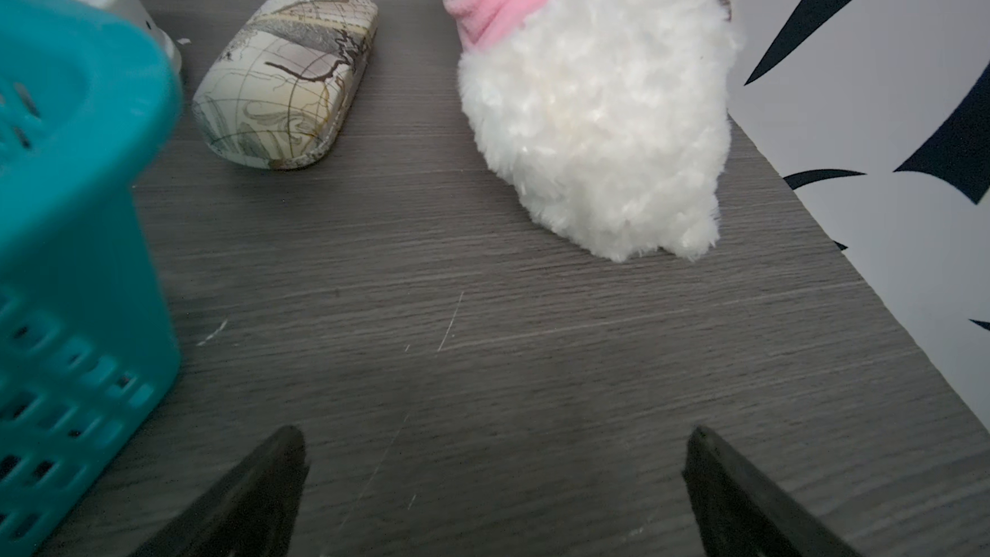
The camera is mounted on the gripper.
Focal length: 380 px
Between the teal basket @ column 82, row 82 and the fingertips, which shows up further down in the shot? the fingertips
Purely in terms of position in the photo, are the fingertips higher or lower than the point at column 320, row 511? higher
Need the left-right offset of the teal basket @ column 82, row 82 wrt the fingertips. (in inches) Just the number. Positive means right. -3.4
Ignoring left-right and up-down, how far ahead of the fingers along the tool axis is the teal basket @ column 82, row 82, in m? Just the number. 0.017
